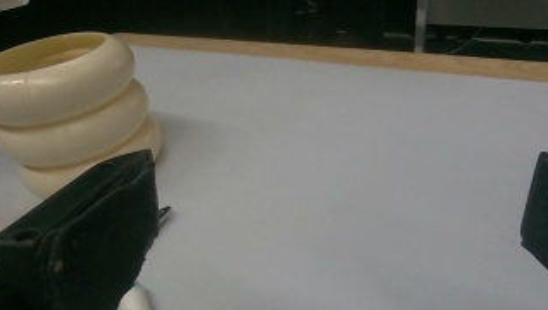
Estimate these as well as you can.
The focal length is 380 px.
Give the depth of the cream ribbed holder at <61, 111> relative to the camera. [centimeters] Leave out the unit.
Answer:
23.5
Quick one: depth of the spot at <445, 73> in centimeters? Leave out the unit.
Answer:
39.6
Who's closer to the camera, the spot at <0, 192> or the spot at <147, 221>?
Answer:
spot at <147, 221>
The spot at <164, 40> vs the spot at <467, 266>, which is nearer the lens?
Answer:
spot at <467, 266>
